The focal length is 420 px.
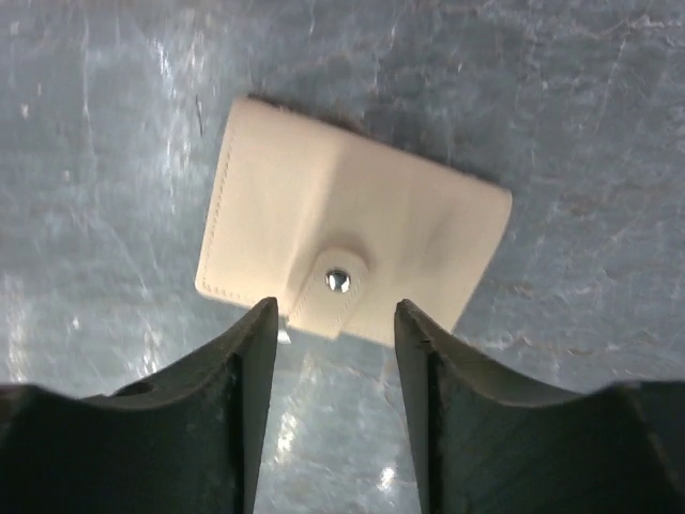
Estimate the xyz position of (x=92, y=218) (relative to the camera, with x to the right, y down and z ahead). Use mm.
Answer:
(-103, -16, 173)

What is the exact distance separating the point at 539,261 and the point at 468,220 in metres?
0.045

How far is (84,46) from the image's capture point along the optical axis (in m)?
0.144

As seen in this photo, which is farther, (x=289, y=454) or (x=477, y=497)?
(x=289, y=454)

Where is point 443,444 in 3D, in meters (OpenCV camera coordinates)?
(0.020, 0.036, 0.082)

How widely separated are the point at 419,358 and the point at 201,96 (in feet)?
0.389

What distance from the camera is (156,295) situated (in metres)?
0.190

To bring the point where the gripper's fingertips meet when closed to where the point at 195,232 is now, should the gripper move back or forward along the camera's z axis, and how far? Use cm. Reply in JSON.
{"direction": "forward", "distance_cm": 2.6}

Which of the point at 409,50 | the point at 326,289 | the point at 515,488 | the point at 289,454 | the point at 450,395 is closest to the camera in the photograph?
the point at 515,488

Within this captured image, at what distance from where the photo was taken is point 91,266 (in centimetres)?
18.4

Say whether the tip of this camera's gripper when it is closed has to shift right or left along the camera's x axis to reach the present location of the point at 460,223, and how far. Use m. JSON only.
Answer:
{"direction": "right", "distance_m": 0.048}

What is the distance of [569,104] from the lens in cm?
15.0

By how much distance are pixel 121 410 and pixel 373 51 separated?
0.451 ft

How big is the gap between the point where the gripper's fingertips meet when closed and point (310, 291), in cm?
1.9

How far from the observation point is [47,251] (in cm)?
18.0

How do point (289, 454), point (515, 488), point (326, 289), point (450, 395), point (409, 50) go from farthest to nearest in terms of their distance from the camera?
1. point (289, 454)
2. point (326, 289)
3. point (409, 50)
4. point (450, 395)
5. point (515, 488)

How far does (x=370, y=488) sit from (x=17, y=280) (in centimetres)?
21.7

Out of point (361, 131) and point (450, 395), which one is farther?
point (361, 131)

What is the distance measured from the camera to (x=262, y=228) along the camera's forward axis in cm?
15.8

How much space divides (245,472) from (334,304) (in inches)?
3.17

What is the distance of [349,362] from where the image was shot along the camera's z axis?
0.205 meters

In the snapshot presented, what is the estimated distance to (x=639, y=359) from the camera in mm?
202

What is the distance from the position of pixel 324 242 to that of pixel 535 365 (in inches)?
4.94

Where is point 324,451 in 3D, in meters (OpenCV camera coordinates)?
(-0.009, 0.108, 0.235)

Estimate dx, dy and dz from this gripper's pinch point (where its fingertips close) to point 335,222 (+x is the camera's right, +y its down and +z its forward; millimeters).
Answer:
(0, -31, 8)

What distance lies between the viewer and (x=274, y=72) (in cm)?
14.7

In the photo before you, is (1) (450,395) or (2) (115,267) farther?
(2) (115,267)
